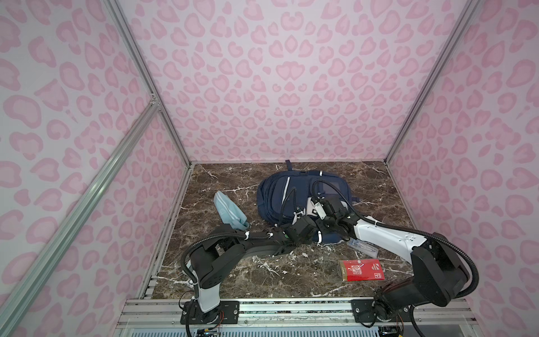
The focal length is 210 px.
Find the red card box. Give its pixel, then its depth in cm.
(352, 270), 83.5 cm
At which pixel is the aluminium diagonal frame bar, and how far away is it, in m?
(153, 105), 0.913 m
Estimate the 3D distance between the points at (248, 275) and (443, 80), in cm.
111.8
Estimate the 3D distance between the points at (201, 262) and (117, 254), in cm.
48.7
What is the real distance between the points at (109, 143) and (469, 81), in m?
1.27
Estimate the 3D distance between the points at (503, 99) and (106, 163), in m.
1.27
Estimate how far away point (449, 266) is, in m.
0.46
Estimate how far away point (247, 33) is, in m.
0.79
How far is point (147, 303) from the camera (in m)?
0.79
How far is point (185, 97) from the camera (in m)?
0.96
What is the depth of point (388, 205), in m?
1.04
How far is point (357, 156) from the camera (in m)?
1.25
